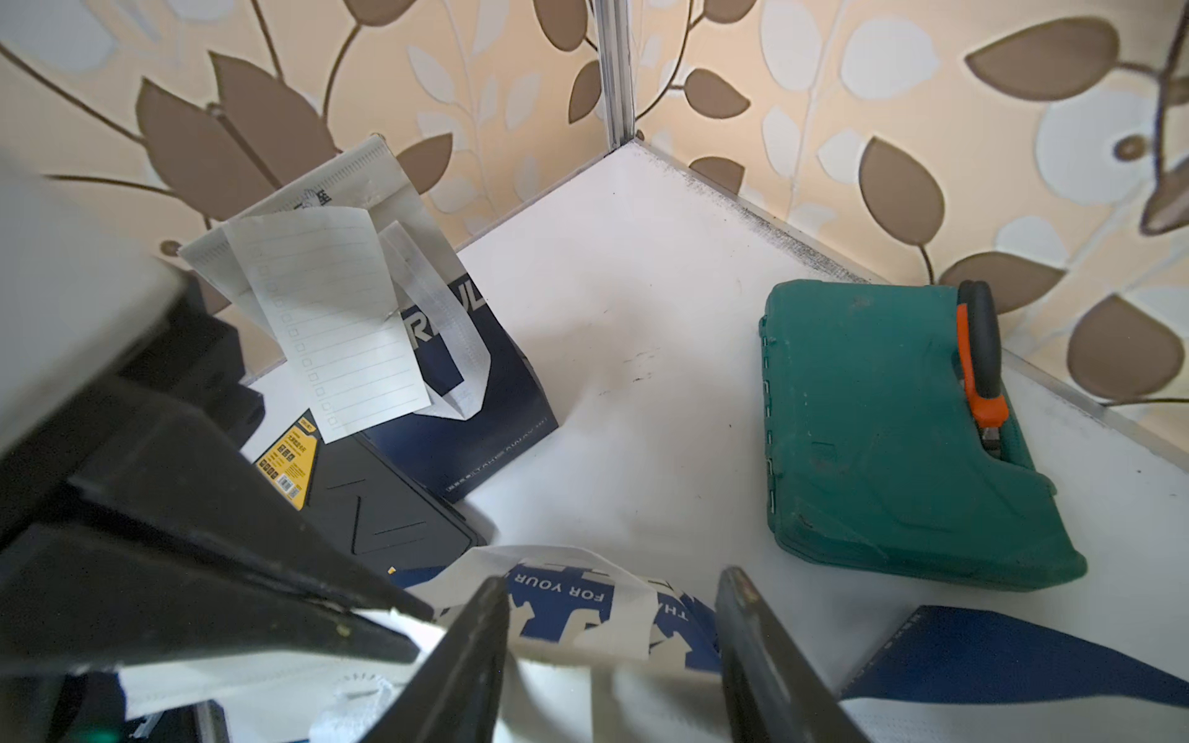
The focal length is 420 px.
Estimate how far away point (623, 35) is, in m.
0.584
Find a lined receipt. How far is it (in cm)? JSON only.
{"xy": [307, 254], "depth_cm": 23.1}
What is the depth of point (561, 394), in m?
0.440
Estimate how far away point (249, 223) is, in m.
0.213
